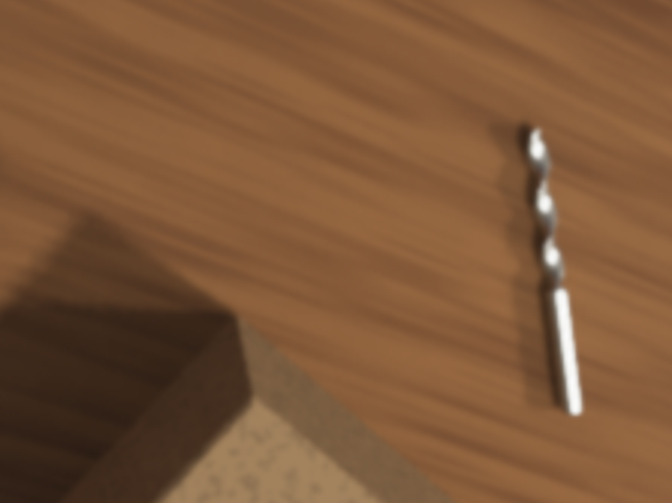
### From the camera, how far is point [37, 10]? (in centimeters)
The camera is 21.6 centimeters from point [37, 10].

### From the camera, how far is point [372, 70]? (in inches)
I'd say 8.9 inches.

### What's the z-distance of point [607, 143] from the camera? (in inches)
Estimated at 9.2 inches.

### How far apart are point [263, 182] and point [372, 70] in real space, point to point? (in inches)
It's about 1.2 inches.

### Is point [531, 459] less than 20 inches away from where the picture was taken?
yes

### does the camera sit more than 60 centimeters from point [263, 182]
no

